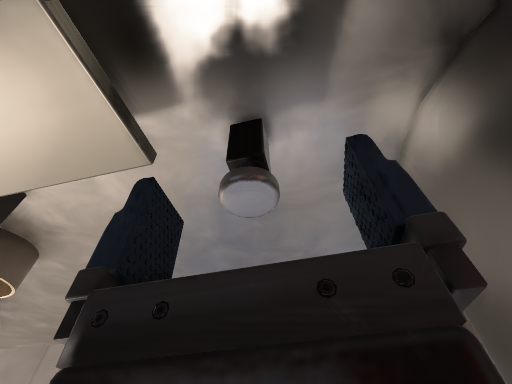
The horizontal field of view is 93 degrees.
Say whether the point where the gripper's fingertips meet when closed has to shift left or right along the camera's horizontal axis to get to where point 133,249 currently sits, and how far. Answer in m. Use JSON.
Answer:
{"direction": "left", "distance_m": 0.048}

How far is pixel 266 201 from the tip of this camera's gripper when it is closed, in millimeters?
29

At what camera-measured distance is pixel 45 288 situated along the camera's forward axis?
0.418 meters

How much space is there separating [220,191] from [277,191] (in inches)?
1.40

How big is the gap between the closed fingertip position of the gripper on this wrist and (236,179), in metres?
0.017

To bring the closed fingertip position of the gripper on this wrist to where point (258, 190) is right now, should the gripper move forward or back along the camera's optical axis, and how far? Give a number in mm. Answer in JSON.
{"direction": "forward", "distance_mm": 19}

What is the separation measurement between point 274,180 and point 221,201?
1.44 inches

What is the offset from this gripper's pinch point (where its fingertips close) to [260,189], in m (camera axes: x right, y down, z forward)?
(0.004, 0.002, 0.018)

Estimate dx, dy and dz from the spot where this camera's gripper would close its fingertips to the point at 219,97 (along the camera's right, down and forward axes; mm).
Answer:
(-27, -69, 57)

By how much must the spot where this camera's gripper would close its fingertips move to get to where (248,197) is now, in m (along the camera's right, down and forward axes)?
(-0.003, 0.007, 0.023)

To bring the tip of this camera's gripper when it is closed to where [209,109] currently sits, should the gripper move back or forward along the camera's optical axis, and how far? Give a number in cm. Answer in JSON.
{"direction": "forward", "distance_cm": 6.4}

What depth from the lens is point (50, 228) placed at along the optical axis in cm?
30.1

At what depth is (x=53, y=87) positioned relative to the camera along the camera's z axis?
120 millimetres

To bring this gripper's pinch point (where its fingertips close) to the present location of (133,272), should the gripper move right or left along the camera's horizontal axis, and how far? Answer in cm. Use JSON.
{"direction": "left", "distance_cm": 4.7}

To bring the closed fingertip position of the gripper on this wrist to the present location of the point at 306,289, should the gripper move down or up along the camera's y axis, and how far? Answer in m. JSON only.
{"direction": "down", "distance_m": 0.028}

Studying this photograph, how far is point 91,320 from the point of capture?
0.067 metres

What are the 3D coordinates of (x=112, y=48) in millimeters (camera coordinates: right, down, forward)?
(-96, -96, 164)

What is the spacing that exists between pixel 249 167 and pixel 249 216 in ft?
0.121

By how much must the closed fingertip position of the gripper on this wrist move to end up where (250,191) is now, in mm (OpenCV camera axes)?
(-2, 3, 19)

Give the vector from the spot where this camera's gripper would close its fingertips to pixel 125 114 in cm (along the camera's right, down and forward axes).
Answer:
(-7.1, -3.9, 0.5)
